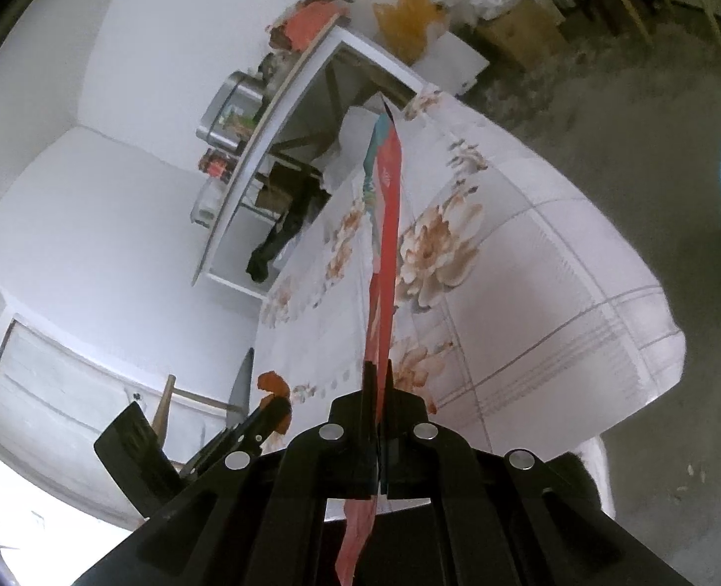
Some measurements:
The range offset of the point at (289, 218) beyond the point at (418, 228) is 98 cm.
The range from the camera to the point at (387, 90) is 122 cm.
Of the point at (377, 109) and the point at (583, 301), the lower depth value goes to the point at (583, 301).
